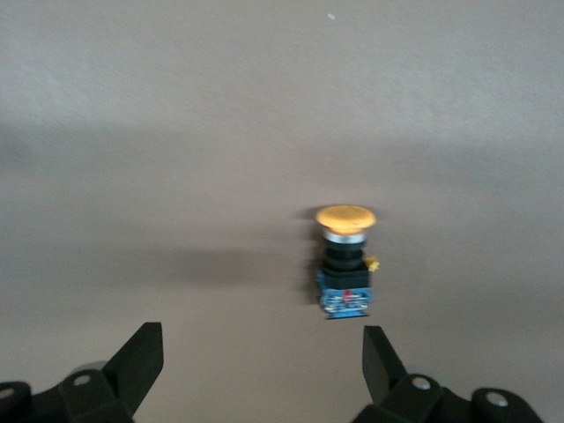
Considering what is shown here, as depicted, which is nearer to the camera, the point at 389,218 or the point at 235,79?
the point at 235,79

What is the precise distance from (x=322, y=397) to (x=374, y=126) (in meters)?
0.233

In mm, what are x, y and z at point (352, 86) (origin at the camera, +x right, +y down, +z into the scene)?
(46, -88, 234)

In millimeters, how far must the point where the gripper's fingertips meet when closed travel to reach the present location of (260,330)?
118

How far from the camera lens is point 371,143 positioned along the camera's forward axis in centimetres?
24.5

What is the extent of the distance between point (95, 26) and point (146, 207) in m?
0.119

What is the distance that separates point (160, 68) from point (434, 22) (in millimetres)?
184

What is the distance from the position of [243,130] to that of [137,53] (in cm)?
8.3

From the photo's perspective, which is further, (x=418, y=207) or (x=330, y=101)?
(x=418, y=207)

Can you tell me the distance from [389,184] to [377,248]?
0.051 m

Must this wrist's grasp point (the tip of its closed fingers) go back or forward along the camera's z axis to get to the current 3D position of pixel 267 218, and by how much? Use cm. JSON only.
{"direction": "forward", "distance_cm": 9.0}

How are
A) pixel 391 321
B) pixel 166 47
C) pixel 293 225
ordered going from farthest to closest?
pixel 391 321 → pixel 293 225 → pixel 166 47

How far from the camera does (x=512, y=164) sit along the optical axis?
0.840ft

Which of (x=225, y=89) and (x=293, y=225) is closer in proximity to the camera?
(x=225, y=89)

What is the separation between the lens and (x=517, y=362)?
305mm

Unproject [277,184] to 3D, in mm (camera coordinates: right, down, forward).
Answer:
(-6, -22, 248)

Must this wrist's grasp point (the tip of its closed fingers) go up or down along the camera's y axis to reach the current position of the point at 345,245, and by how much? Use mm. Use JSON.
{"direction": "up", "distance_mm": 42}

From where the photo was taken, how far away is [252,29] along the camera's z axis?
22.0 centimetres

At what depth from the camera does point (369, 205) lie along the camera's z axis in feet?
0.844

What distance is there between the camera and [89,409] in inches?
3.38

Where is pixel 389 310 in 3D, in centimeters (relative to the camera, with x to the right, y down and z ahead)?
(8.6, 7.9, 28.2)

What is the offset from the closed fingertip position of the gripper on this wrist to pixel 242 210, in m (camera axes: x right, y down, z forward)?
(-0.020, -0.066, 0.087)

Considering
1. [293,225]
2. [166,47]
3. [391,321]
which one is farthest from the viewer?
[391,321]

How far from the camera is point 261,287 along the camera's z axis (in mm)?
268

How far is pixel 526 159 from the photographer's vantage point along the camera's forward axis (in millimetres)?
256

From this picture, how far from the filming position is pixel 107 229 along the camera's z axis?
0.812 feet

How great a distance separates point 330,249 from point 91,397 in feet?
0.559
